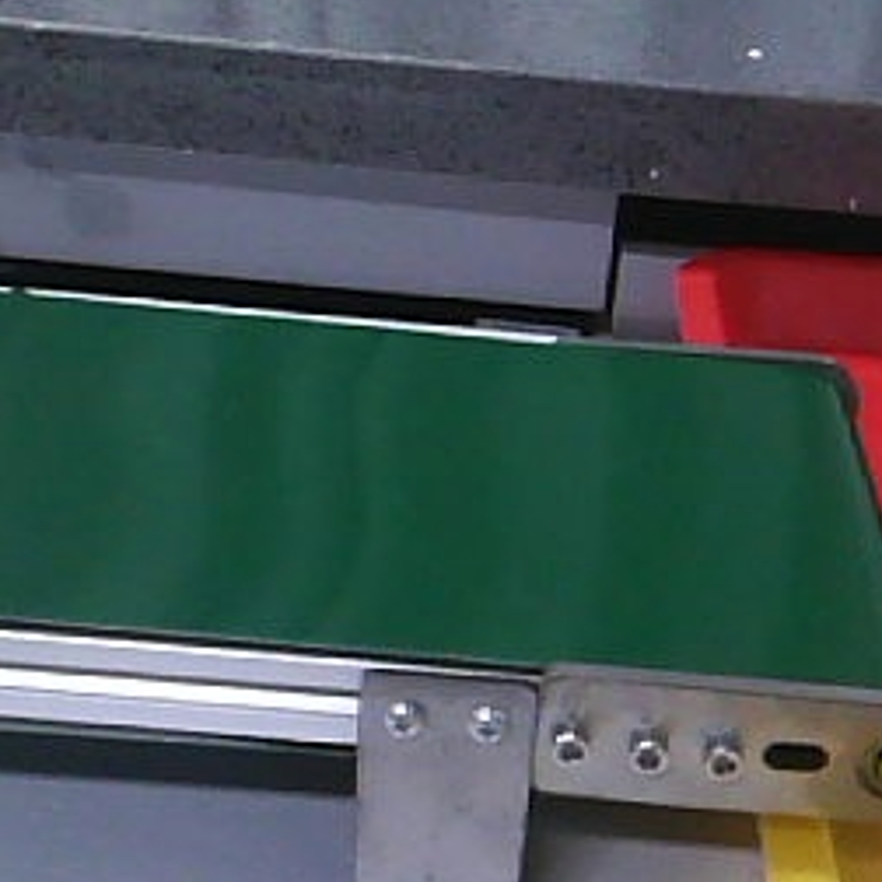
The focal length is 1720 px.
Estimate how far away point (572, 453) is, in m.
0.40
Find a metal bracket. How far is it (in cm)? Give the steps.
Position in the image: (442, 736)
Endpoints: (360, 808), (528, 811)
Apparent size = √((528 − 360)² + (811 − 808)²) = 168 px
Physical size ≈ 3.2 cm
Distance = focal length × physical size ÷ apparent size = 1720 × 3.2 ÷ 168 = 32.8 cm
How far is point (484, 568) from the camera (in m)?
0.35
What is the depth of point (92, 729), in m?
0.33
